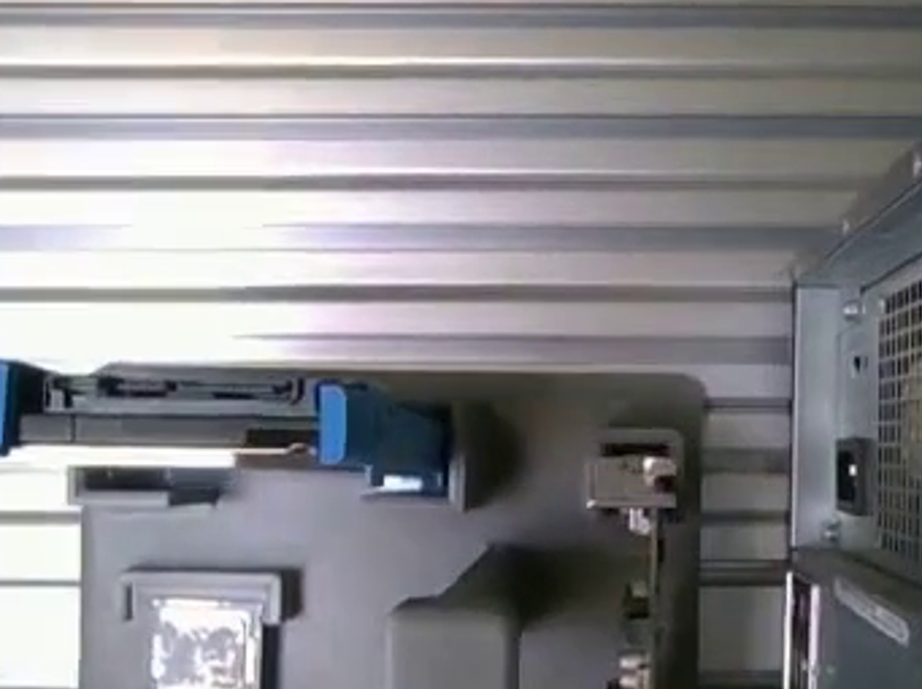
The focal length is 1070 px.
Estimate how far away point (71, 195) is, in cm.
37.8
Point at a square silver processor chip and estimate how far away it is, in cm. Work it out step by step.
Position in the image: (204, 639)
Edge pixels: (152, 655), (260, 655)
Size in pixels = 260 - 152 = 108 px
Physical size ~ 3.7 cm
Depth = focal length * physical size / size in pixels = 1070 * 3.7 / 108 = 36.7 cm
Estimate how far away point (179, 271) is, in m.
0.378
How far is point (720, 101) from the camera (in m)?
0.379
